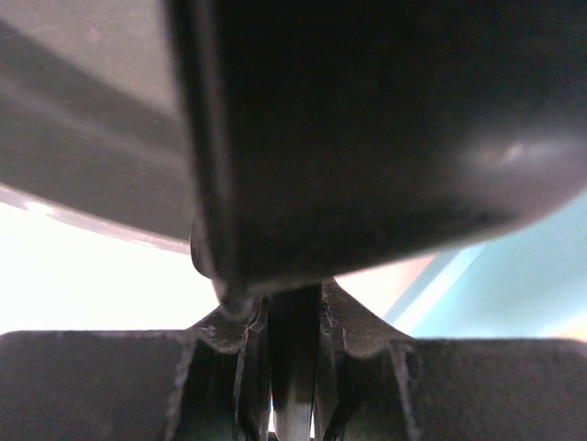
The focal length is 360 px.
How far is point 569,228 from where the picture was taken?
150 millimetres

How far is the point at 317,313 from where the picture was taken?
0.309 ft

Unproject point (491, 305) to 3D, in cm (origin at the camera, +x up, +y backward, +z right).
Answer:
(-3.9, -16.2, 8.9)

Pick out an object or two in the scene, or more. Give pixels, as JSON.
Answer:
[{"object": "dark scoop", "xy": [367, 138]}, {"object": "dark handle", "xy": [293, 381]}]

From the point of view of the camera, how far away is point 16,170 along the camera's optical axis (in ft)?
0.431

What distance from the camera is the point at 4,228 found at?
18.6 cm

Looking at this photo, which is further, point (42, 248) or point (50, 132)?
point (42, 248)

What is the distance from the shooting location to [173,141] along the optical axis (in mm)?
186

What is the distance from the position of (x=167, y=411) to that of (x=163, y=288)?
22.1 centimetres

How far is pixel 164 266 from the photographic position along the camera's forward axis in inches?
8.95

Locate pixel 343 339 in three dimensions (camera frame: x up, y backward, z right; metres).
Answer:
(-0.025, -0.076, 0.010)

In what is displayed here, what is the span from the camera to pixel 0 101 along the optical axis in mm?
146

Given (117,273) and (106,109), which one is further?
(117,273)

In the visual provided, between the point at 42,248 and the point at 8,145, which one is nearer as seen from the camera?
the point at 8,145

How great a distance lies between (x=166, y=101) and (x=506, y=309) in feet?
0.619

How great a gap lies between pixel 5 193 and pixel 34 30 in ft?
0.250

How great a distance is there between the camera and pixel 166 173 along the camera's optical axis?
183mm
